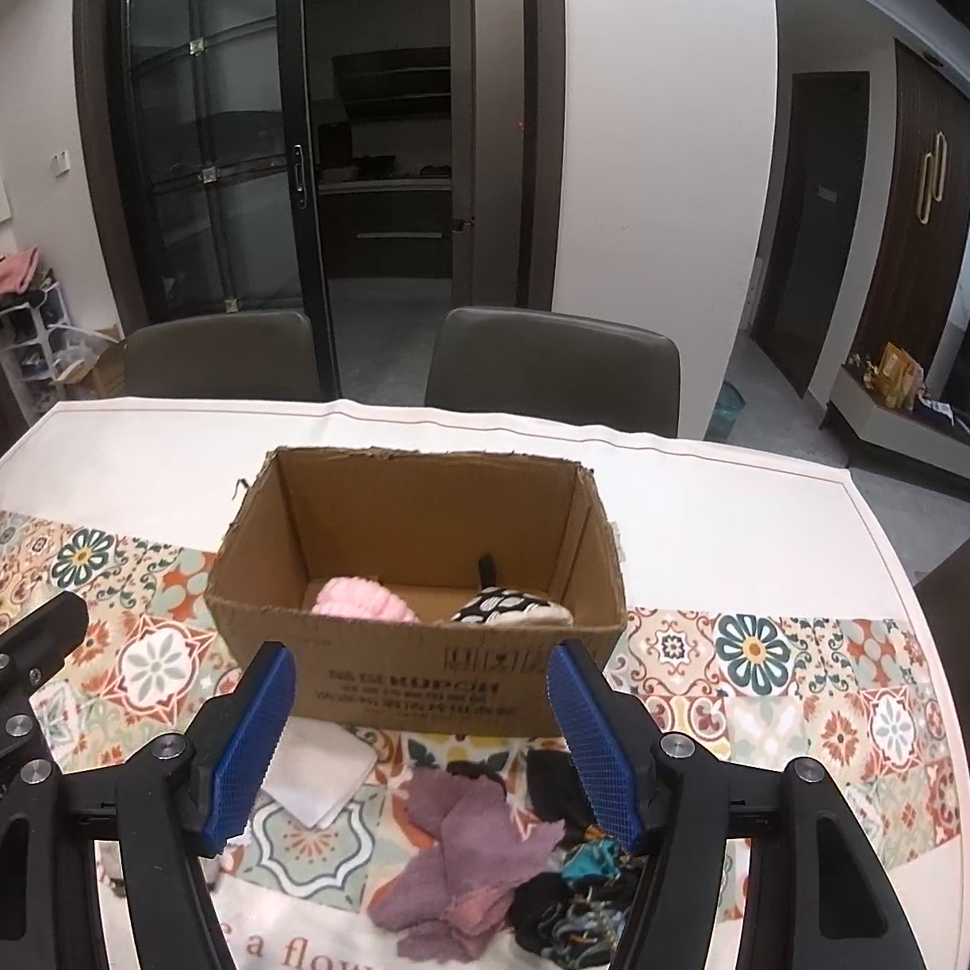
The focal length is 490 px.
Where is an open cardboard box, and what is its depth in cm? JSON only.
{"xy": [414, 672], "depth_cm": 27.2}
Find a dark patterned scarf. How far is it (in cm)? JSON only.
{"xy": [580, 895], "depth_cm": 21.7}
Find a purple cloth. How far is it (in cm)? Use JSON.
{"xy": [461, 863], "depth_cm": 24.6}
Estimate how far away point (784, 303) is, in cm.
241.2
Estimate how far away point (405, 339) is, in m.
2.55
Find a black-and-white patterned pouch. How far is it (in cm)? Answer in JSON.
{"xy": [509, 609], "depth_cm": 34.2}
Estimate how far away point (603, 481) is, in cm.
55.4
